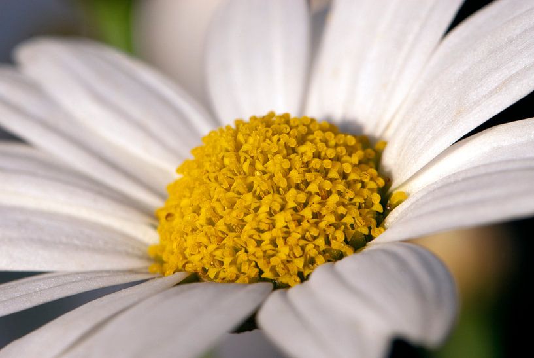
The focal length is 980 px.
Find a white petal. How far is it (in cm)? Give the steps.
Position in the image: (117, 95)
Edges: (19, 46), (199, 140)
Size in pixels = sqrt((199 - 19)^2 + (140 - 46)^2) = 203 px
True size ≈ 1.3 cm
Distance = focal length * true size / size in pixels = 980 * 1.3 / 203 = 6.3 cm
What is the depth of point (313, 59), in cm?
6.3
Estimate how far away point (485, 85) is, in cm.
5.0
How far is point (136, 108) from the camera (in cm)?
6.2
